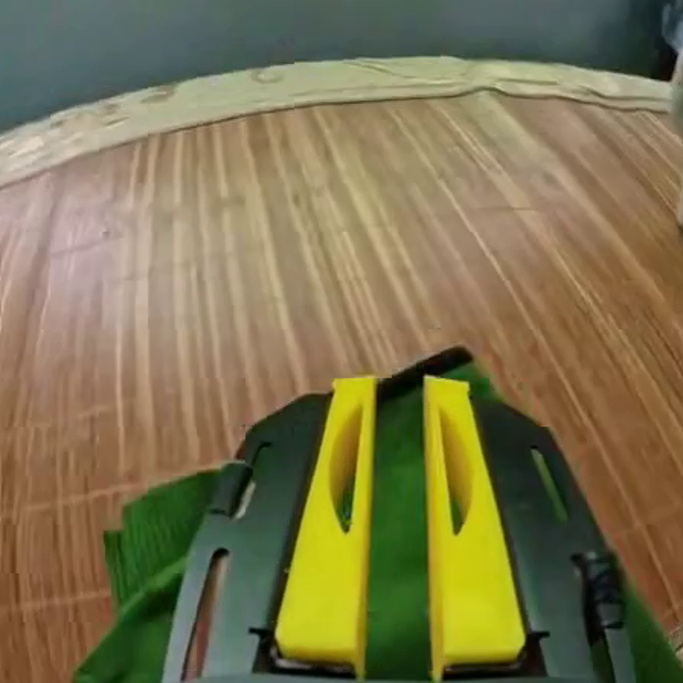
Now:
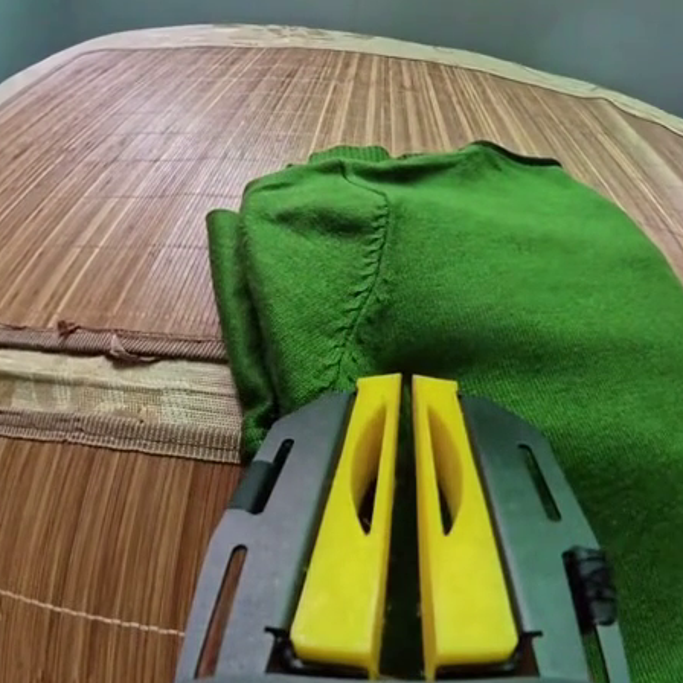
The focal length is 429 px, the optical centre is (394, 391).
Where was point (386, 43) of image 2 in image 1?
[187, 96]
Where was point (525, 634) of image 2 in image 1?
on the gripper
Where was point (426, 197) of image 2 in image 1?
hidden
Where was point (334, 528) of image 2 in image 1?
moved
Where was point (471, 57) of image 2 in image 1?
[299, 75]
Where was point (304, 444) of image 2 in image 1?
moved
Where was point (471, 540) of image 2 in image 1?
moved
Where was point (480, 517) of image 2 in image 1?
moved
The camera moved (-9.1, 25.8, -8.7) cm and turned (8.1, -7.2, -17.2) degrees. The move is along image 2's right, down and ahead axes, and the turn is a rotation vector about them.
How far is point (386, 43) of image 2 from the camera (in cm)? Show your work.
Same point in image 1: (187, 96)
Lens distortion: too large to triangulate
Depth: about 67.7 cm
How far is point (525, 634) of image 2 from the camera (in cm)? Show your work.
Same point in image 1: it moves with the camera, so can't triangulate
Depth: about 6.3 cm
